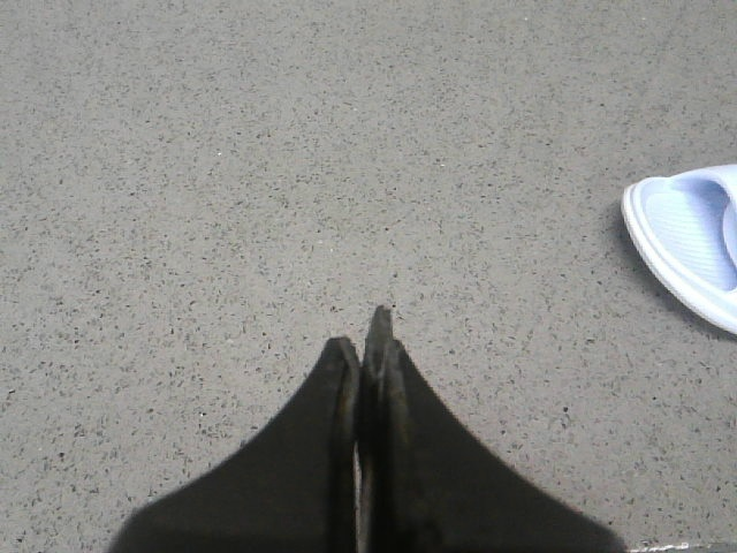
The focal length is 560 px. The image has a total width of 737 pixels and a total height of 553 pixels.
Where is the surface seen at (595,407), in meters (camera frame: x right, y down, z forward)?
(0.111, 0.077, 0.279)

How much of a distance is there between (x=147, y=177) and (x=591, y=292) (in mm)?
280

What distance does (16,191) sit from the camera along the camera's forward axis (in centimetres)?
36.1

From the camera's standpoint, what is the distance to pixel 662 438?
270mm

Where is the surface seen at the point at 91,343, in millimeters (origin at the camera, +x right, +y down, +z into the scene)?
(-147, 49, 300)

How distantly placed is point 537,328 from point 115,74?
0.351m

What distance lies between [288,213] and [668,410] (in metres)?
0.231

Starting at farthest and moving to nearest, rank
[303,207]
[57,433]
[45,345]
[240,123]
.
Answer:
[240,123] → [303,207] → [45,345] → [57,433]

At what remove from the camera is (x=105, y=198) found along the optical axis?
357 millimetres

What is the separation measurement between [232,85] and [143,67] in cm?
7.3

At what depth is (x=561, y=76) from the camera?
41.9 cm

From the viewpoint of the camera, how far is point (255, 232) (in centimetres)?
34.1

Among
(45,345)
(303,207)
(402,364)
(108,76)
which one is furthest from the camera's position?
(108,76)

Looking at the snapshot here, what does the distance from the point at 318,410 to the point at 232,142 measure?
0.324 metres

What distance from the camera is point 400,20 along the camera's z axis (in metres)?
0.461

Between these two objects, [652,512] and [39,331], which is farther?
[39,331]

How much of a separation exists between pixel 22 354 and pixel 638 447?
12.27 inches

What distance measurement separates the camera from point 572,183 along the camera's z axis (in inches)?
14.17

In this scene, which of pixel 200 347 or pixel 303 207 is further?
pixel 303 207

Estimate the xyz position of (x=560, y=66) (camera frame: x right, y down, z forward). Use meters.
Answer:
(0.143, -0.138, 0.426)

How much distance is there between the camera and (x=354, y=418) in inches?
4.05

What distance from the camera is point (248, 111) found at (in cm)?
40.2

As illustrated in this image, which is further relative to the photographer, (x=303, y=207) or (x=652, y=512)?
(x=303, y=207)
